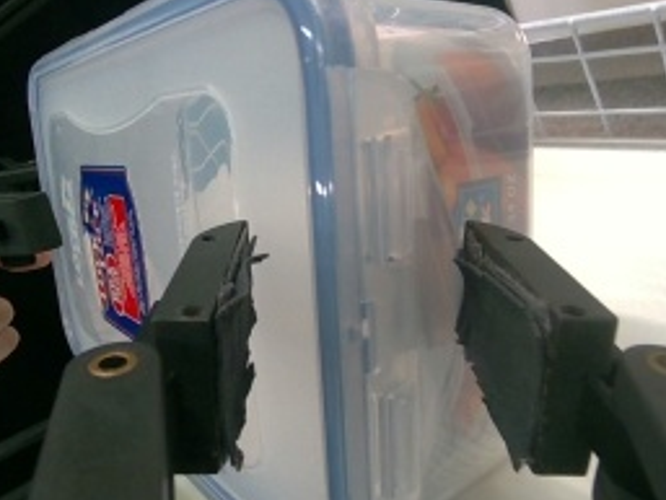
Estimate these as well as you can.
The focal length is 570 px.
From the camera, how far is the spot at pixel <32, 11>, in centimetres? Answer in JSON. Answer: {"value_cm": 104.0}
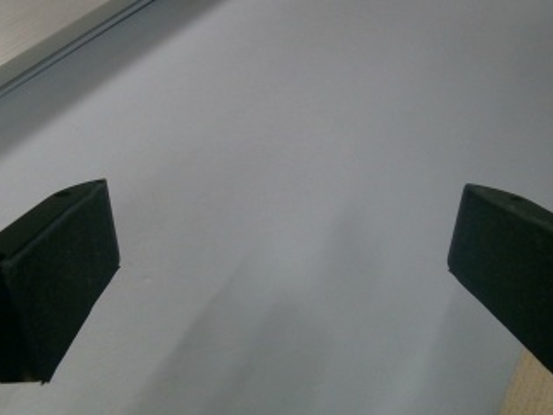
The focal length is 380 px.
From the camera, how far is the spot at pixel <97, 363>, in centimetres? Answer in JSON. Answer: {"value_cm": 12.5}
